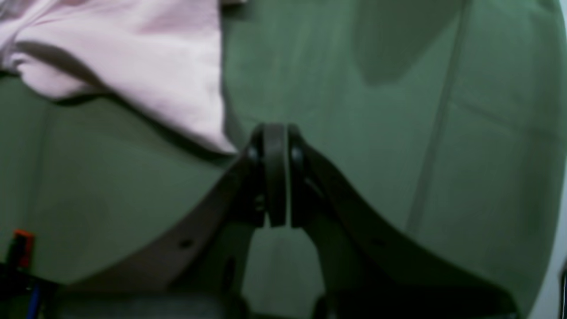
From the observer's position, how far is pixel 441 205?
10.19 inches

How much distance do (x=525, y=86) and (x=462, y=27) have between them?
10.3 cm

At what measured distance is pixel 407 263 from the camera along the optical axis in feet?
0.17

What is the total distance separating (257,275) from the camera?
0.23 m

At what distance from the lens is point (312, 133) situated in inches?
9.65

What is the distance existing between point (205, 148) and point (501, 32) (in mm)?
361

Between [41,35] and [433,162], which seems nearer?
[41,35]

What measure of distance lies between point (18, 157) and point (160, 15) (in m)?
0.18

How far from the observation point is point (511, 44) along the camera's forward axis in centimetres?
28.2

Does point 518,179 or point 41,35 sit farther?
point 518,179

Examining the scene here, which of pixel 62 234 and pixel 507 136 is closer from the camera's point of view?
pixel 62 234

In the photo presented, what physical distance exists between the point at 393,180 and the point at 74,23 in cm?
33.1

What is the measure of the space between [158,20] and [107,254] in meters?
0.22

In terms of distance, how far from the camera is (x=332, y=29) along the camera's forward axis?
25.5cm

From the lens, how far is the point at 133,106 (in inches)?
8.82

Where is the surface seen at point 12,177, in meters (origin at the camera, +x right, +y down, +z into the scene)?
(-0.239, 0.015, 0.210)

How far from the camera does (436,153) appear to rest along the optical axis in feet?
0.86

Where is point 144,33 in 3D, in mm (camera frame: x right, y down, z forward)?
(-128, -116, 221)

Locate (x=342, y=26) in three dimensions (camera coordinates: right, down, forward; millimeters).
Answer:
(62, -141, 256)

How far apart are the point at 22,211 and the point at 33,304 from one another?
8.3 centimetres

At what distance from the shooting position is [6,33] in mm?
204
